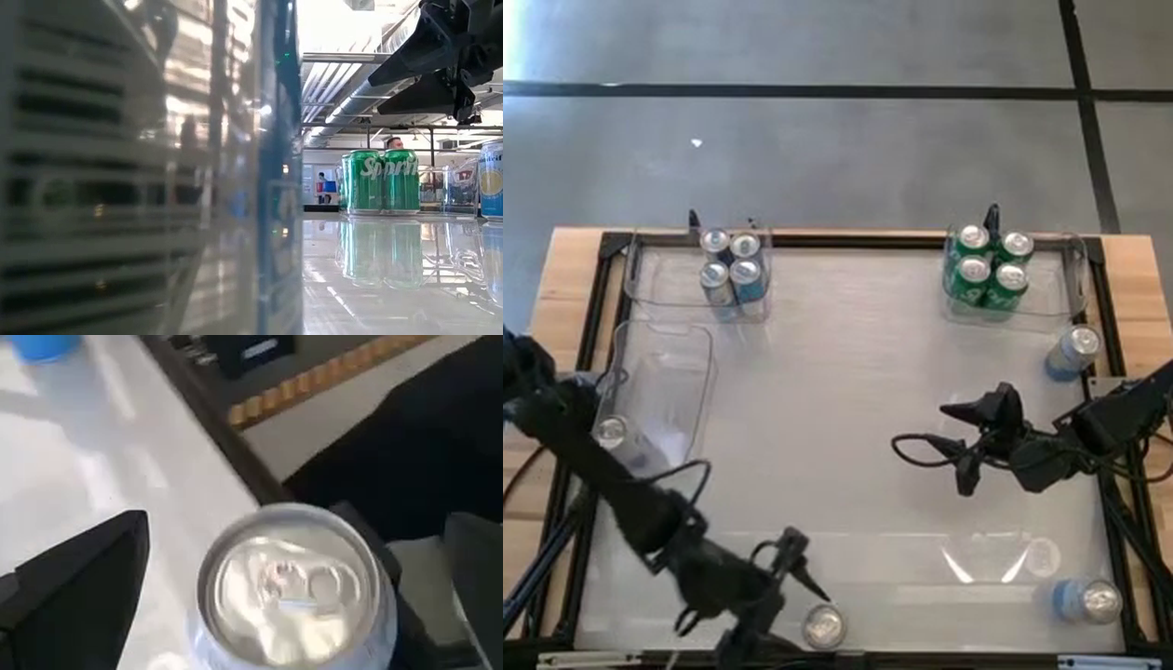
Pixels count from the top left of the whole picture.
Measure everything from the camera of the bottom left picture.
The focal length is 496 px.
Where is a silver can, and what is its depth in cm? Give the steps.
Pixel: (293, 609)
Edge pixels: (198, 610), (396, 610)
Apparent size = 396 − 198 = 198 px
Actual size ≈ 5.6 cm
Distance from the camera = focal length × actual size ÷ apparent size = 496 × 5.6 ÷ 198 = 14.0 cm
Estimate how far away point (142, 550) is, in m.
0.10
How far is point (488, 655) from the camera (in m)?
0.09
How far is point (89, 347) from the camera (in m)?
0.46
